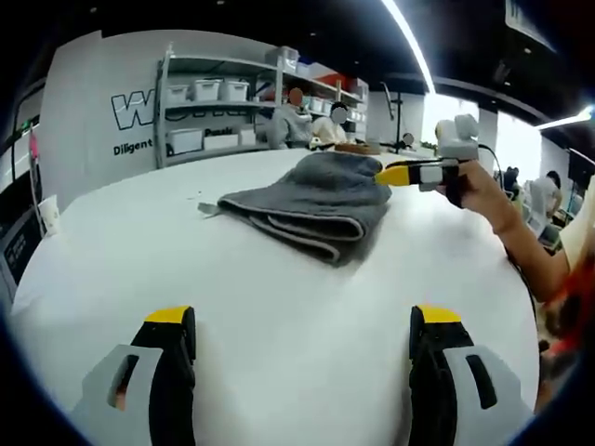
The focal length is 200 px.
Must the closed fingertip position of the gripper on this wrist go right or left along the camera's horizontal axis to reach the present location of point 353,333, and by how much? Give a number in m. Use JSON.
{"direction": "right", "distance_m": 0.039}

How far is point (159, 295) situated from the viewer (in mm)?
131

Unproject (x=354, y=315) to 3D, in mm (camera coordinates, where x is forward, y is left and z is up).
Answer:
(132, -40, -69)

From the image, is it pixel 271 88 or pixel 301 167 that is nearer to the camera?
pixel 301 167

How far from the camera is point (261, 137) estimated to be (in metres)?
2.826

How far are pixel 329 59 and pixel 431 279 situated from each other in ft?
15.664

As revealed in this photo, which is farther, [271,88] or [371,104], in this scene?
[371,104]

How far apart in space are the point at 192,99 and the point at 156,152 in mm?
822

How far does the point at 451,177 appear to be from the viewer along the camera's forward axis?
0.728 feet

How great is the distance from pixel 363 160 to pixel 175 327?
0.365 m

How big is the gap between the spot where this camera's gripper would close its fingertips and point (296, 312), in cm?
1.9

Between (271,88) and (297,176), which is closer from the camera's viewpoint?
(297,176)

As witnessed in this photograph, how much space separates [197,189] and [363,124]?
486.0cm

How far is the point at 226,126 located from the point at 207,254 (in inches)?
112.46

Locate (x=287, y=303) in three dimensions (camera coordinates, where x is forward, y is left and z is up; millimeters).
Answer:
(142, 10, -62)

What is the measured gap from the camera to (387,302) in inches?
5.59

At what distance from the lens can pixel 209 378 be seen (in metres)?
0.079

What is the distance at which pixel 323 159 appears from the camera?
0.369m

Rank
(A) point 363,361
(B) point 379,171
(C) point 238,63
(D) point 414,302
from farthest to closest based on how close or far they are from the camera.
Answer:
(C) point 238,63
(B) point 379,171
(D) point 414,302
(A) point 363,361

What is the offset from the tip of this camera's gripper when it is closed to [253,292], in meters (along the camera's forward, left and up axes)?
(0.027, 0.036, -0.006)

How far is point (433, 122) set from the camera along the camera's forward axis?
13.660ft

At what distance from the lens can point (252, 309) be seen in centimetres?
13.4

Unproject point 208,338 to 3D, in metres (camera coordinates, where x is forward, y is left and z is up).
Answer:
(0.105, 0.062, -0.078)

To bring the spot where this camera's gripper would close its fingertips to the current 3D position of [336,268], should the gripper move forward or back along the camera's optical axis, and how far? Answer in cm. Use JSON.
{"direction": "forward", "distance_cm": 5.9}

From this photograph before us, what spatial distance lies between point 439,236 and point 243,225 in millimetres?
286

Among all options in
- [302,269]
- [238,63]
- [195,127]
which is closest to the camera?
[302,269]

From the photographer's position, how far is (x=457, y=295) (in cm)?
13.7
